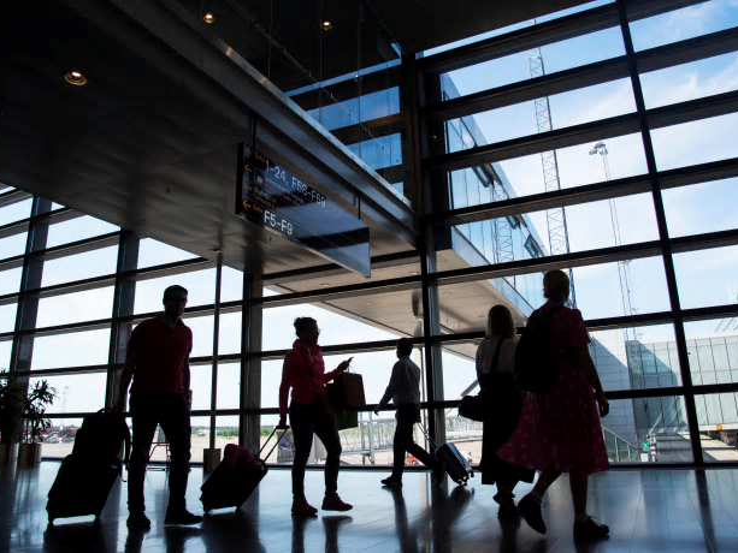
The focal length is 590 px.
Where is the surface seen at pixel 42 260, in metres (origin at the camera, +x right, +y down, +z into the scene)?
(-6.74, -0.34, 12.09)

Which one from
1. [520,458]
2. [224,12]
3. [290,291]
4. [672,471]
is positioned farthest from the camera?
[290,291]

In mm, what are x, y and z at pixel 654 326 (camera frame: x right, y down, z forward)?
(3465, 606, 7117)

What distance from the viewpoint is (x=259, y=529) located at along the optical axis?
11.0 ft

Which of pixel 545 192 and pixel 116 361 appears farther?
pixel 116 361

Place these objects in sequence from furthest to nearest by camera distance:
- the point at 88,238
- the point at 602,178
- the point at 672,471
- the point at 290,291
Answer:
1. the point at 88,238
2. the point at 290,291
3. the point at 602,178
4. the point at 672,471

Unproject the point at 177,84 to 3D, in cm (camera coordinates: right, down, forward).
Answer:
(-147, -147, 449)

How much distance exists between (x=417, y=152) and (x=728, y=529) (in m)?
6.71

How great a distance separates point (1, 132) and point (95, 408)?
673cm

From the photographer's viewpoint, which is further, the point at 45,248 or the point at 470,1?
the point at 45,248

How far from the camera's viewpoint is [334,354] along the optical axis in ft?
28.9

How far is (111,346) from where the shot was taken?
419 inches

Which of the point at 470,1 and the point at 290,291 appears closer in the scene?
the point at 470,1

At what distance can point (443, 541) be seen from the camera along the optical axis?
2877mm

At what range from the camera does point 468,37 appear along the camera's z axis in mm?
8876

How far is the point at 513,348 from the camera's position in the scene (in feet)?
12.8

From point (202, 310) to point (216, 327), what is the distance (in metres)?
0.77

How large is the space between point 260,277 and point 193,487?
171 inches

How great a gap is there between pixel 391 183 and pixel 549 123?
8.02ft

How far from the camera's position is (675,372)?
6871mm

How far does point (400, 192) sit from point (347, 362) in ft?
14.0

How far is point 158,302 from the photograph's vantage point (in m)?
10.6

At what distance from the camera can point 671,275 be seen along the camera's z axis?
7058 millimetres
